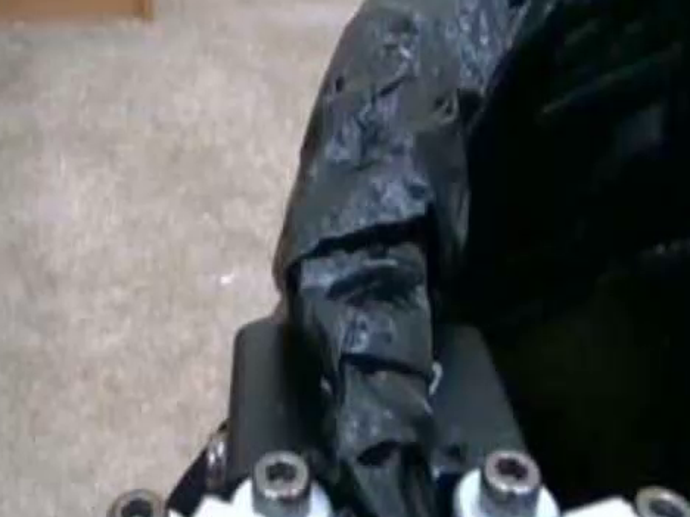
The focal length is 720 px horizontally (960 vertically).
> Of the spot at <9, 448> and the spot at <420, 178>, which lies nearer to the camera?
The spot at <420, 178>
> Of the spot at <146, 71> and the spot at <417, 391>, which lies nearer to the camera?
The spot at <417, 391>
> Of the spot at <655, 8> and the spot at <151, 317>, which lies nearer to the camera?
The spot at <655, 8>
> Roughly how far is the spot at <151, 317> from the spot at <417, 391> in the actual scene?
49.8 centimetres
> Say the depth of the spot at <420, 187>.
10.8 centimetres
